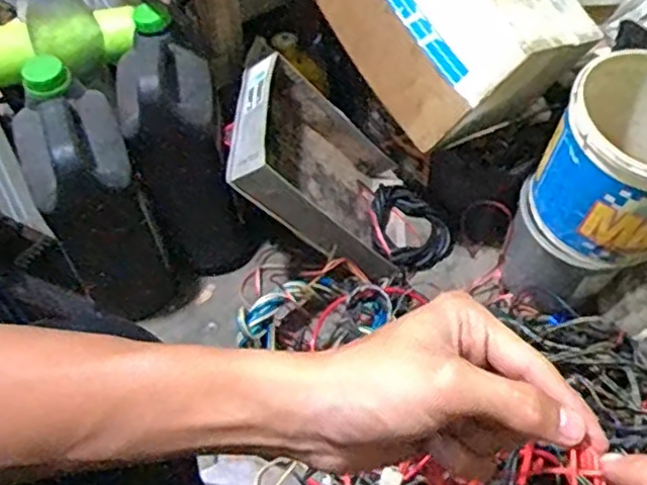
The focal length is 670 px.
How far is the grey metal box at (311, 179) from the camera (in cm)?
94.2
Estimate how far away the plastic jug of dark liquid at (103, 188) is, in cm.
86.2
